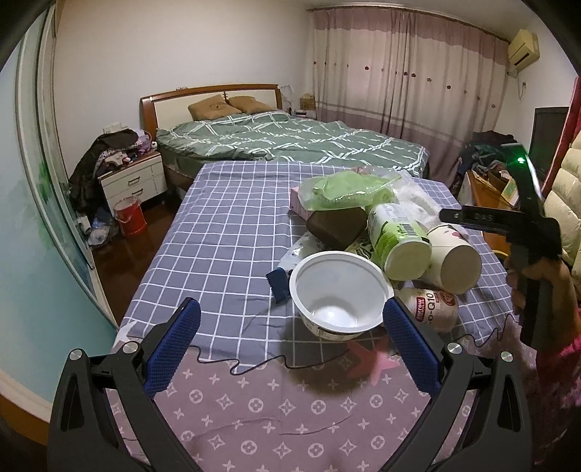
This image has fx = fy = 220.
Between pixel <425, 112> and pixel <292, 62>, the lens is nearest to pixel <425, 112>.
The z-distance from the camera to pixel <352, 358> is 0.6 ft.
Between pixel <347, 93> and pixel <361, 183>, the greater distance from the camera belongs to pixel <347, 93>.
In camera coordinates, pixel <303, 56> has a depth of 8.9 ft.
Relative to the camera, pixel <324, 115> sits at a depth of 10.2 ft.
